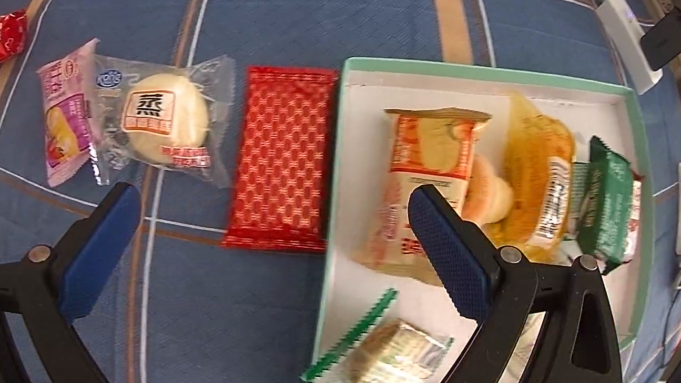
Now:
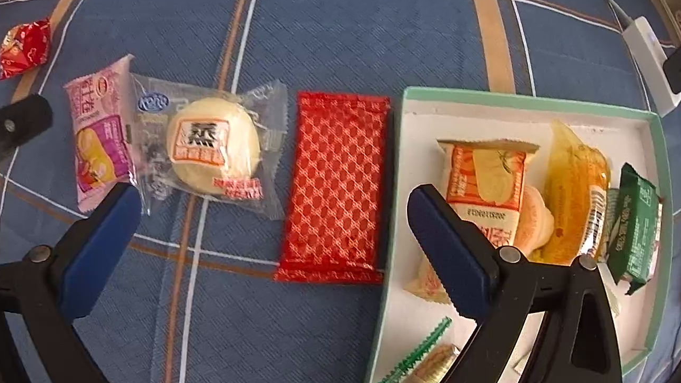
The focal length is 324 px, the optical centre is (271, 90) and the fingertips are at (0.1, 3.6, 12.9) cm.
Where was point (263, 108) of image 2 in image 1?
[211, 81]
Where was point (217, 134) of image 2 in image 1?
[163, 104]
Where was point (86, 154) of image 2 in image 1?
[54, 131]
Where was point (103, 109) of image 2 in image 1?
[69, 89]
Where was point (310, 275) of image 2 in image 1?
[256, 242]
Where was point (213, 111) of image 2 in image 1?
[161, 83]
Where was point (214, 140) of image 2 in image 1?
[160, 110]
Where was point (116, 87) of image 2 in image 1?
[81, 68]
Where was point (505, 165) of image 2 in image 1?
[451, 133]
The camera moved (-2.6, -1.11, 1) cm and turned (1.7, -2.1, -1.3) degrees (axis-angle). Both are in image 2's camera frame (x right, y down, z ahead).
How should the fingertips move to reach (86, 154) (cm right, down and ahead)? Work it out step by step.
In image 1: (54, 131)
Lens distortion: too large to triangulate
Estimated depth ≈ 18.4 cm
Right of the camera ≈ -12.1 cm
Down from the camera ≈ 4.2 cm
From the fingertips = (right, down, depth) - fingertips = (-12.1, 4.2, 18.4) - (0.1, 3.6, 12.9) = (-12.2, 0.6, 5.5) cm
Is that point where the fingertips would close? no
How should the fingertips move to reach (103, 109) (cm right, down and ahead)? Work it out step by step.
In image 1: (69, 89)
Lens distortion: too large to triangulate
Estimated depth ≈ 19.9 cm
Right of the camera ≈ -11.4 cm
Down from the camera ≈ 1.3 cm
From the fingertips = (right, down, depth) - fingertips = (-11.4, 1.3, 19.9) - (0.1, 3.6, 12.9) = (-11.5, -2.3, 7.0) cm
Is that point where the fingertips would close? no
